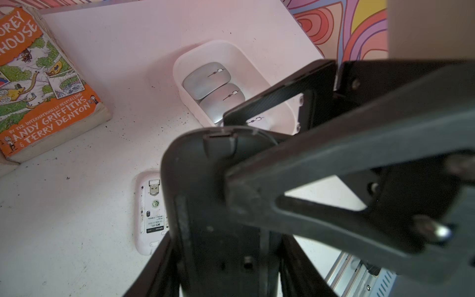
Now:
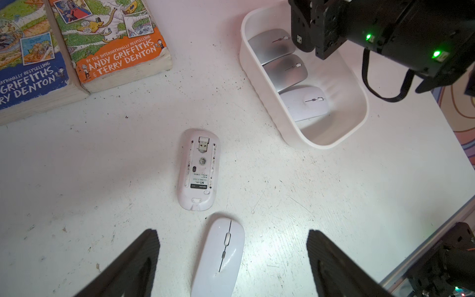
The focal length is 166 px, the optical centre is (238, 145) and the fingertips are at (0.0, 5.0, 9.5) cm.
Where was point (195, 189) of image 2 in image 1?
[152, 233]
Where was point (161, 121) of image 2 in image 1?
[107, 173]
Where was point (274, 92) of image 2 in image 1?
[211, 124]
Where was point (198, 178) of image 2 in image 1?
[153, 221]
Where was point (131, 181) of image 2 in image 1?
[83, 242]
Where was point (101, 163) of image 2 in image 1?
[44, 234]
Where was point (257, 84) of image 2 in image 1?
[198, 116]
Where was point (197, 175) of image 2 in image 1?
[152, 219]
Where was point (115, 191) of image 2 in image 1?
[65, 259]
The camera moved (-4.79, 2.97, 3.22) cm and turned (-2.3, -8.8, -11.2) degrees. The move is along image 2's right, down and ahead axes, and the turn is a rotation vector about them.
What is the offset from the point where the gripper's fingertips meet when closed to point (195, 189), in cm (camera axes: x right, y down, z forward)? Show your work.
Match in image 1: (152, 233)
Lens distortion: small
Without the rotation = (152, 233) rotated by (2.3, 8.8, 11.2) degrees = (170, 205)
Shift in x = 170 - 195 = -25 px
Pixels from centre = 170 - 238 = -68 px
Depth = (focal length * move right - pixels from centre * move ahead) / shift = (166 * (-4.79) - (-68) * 3.22) / (-25) = (-795.14 - (-218.96)) / (-25) = -576.18 / (-25) = 23.0 cm
Right of the camera ~ -5.8 cm
Down from the camera ~ 5.7 cm
From the fingertips = (right, down, depth) - fingertips = (-5.8, 5.7, 23.0) - (0.0, 5.0, 9.5) = (-5.8, 0.7, 13.5) cm
Would closing now pinch that exact spot? no
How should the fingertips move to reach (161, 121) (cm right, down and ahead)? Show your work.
Match in image 1: (107, 173)
Lens distortion: small, but non-square pixels can throw off triangulation
Estimated depth ~ 27.0 cm
Right of the camera ~ -12.5 cm
Down from the camera ~ -3.6 cm
From the fingertips = (right, down, depth) - fingertips = (-12.5, -3.6, 27.0) - (0.0, 5.0, 9.5) = (-12.5, -8.6, 17.5) cm
Would closing now pinch that exact spot? no
